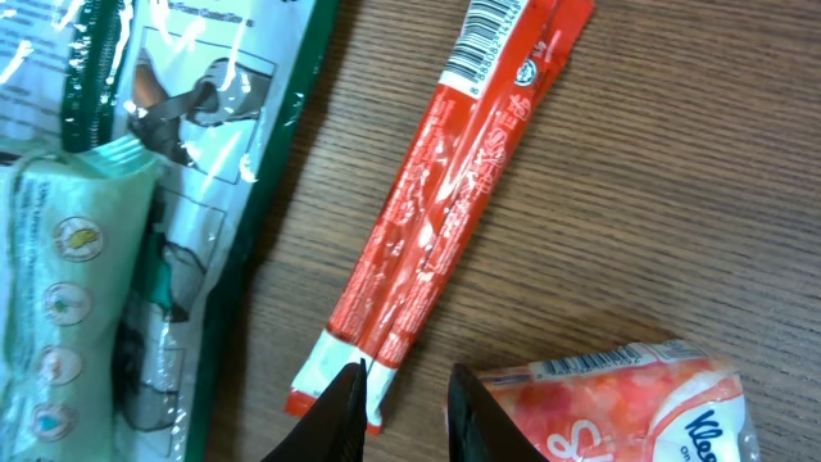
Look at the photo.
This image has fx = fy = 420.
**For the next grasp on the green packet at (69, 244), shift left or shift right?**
Left for the green packet at (69, 244).

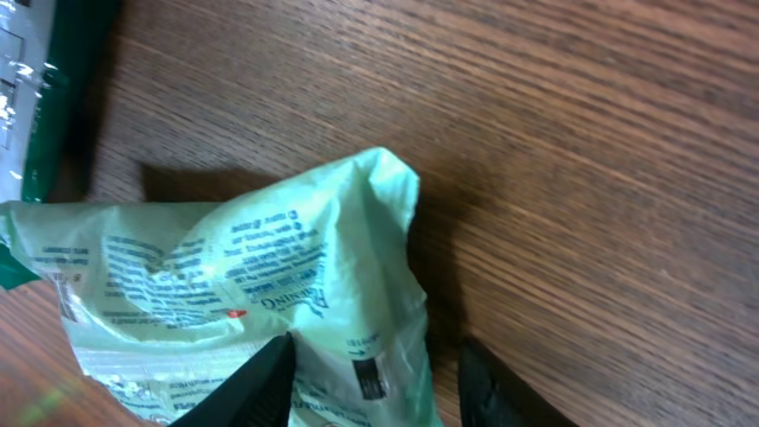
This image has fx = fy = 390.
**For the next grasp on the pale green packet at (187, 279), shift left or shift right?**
Left for the pale green packet at (187, 279).

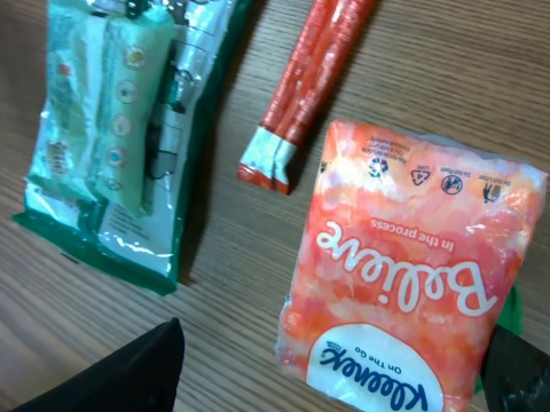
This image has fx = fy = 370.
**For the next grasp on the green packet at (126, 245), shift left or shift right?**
Left for the green packet at (126, 245).

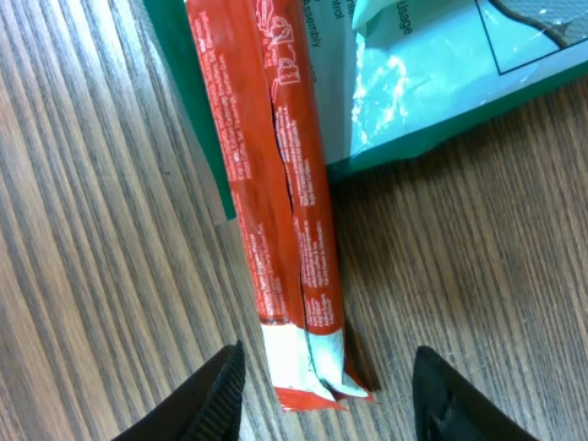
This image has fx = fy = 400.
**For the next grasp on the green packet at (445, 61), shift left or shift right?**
Right for the green packet at (445, 61).

